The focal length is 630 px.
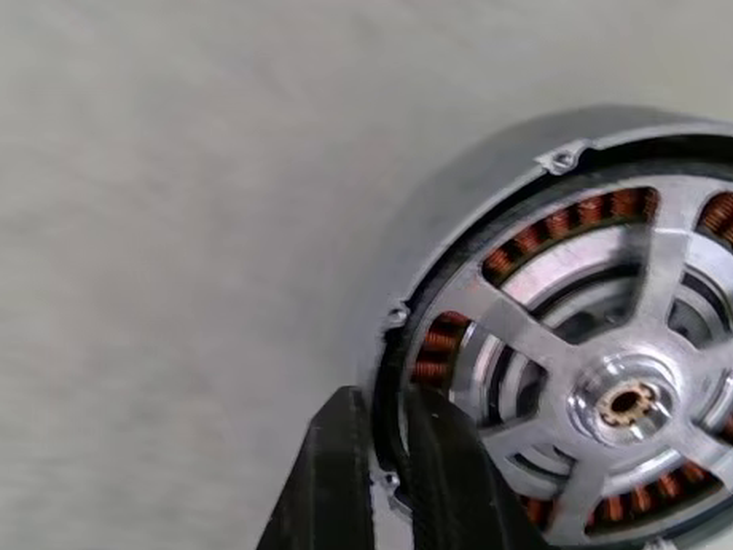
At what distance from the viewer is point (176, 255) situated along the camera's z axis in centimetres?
13.8

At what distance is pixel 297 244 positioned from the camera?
0.481 feet

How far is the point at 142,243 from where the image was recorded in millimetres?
136

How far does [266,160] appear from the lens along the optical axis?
0.478ft

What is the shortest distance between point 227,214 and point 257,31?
0.043 meters

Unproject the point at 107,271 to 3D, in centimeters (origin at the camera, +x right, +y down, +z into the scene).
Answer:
(-5.7, -0.1, 13.3)

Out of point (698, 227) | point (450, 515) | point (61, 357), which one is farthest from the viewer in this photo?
point (61, 357)

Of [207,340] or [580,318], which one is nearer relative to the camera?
[580,318]

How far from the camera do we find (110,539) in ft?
0.425

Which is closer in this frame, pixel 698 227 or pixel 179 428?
pixel 698 227

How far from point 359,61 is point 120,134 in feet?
0.191

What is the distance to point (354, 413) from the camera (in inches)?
3.36

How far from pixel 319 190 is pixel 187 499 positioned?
0.077 m

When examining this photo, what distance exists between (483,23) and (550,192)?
2.97 inches

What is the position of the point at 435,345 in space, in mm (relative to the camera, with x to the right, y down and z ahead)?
(11, 11, 100)

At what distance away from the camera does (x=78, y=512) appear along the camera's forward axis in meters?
0.128

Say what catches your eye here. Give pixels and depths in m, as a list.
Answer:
- motor housing [611, 333]: 0.099 m
- spoked rotor [630, 396]: 0.103 m

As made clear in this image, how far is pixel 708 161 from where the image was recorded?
3.76 inches
